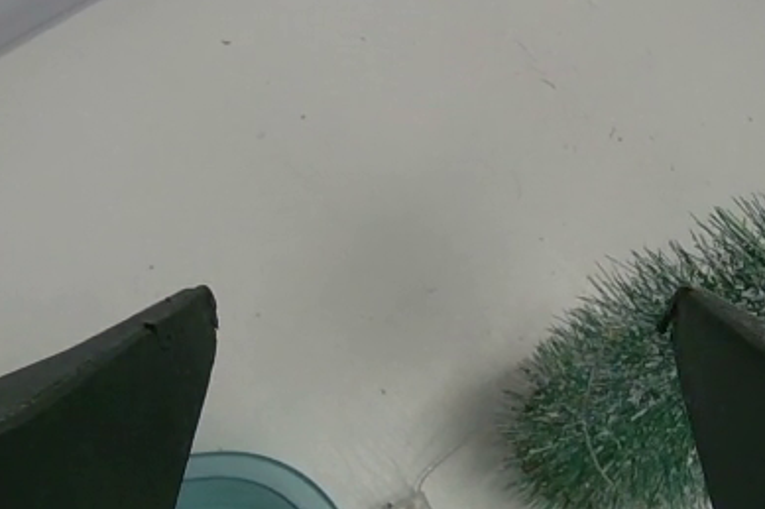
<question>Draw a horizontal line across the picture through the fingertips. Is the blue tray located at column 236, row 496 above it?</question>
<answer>No.</answer>
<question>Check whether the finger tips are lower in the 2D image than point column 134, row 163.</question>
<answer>Yes.</answer>
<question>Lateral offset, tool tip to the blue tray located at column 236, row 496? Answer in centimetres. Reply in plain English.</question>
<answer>The lateral move that lines the hand up with the blue tray located at column 236, row 496 is 12.2 cm left.</answer>
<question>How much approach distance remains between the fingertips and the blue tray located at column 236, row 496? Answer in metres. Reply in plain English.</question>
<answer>Looking down the gripper's axis, the fingertips are behind the blue tray located at column 236, row 496 by 0.074 m.</answer>
